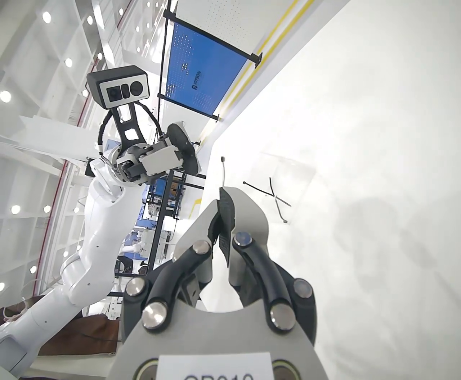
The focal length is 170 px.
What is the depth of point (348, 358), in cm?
14.6
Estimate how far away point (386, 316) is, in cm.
13.0
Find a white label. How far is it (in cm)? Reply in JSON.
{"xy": [236, 366], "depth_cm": 4.8}
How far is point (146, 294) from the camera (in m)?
0.067
